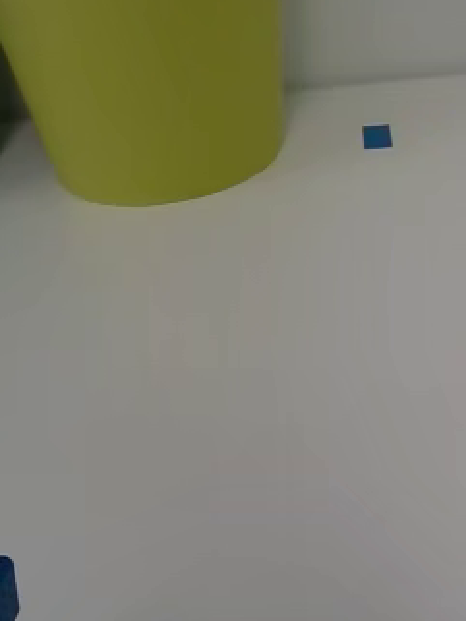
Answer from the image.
**Point 89,482 vs point 144,269, which is nearer the lens?**
point 89,482

**Check which of point 39,300 and point 385,175 is farther from the camera.**
point 385,175

**How far back from the lens is point 155,16 in millimeters?**
410

**Give the depth of point 66,273 relative to the camera. I need it in millimeters.**
423

**Say the depth of point 84,151. I need it in millimeters.**
464

